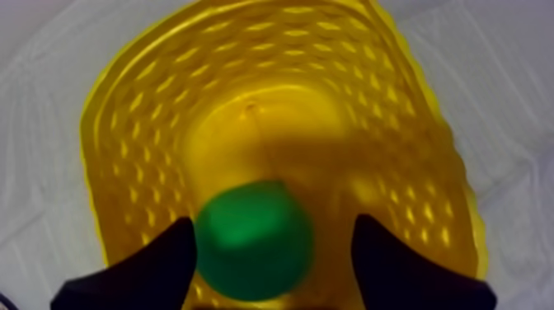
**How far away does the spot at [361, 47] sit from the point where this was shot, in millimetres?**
approx. 186 mm

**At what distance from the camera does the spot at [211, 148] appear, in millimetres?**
approx. 245 mm

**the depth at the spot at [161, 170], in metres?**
approx. 0.213 m

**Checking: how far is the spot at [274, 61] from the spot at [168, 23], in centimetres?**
approx. 9.1 cm

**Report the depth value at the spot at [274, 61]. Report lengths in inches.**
approx. 9.0 in

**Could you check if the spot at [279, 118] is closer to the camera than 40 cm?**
yes

